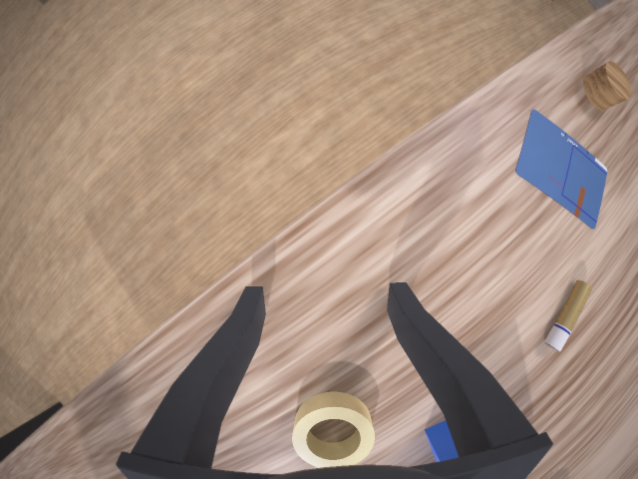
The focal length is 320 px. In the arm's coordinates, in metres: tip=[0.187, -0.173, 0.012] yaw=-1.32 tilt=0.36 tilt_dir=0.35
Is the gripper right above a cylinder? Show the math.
Cylinder: pixel (607, 86)
Where the gripper would land: (326, 298)
Gap right in the image ~ 0.215 m
Gap up in the image ~ 0.143 m
Image right, in the arm's axes = (cos(yaw), sin(yaw)) = (cos(-1.32), sin(-1.32)) = (0.248, -0.969)
Image up, in the arm's axes = (-sin(yaw), cos(yaw)) = (0.969, 0.248)
Move = gap right * image right + gap up * image up = 0.215 * (0.248, -0.969) + 0.143 * (0.969, 0.248) = (0.192, -0.173) m
New position = tip + move = (0.187, -0.173) + (0.192, -0.173) = (0.379, -0.346) m
Length of the move = sqrt(0.192**2 + (-0.173)**2) = 0.258 m
Lined up (within 0.02 m)? 0.258 >= 0.02, so no
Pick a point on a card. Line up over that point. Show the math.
Card: pixel (562, 169)
Where the gripper would land: (326, 298)
Gap right in the image ~ 0.169 m
Gap up in the image ~ 0.079 m
Image right, in the arm's axes = (cos(yaw), sin(yaw)) = (cos(-1.32), sin(-1.32)) = (0.248, -0.969)
Image up, in the arm's axes = (-sin(yaw), cos(yaw)) = (0.969, 0.248)
Move = gap right * image right + gap up * image up = 0.169 * (0.248, -0.969) + 0.079 * (0.969, 0.248) = (0.118, -0.144) m
New position = tip + move = (0.187, -0.173) + (0.118, -0.144) = (0.305, -0.317) m
Length of the move = sqrt(0.118**2 + (-0.144)**2) = 0.186 m
Already lined up (within 0.02 m)? 0.186 >= 0.02, so no
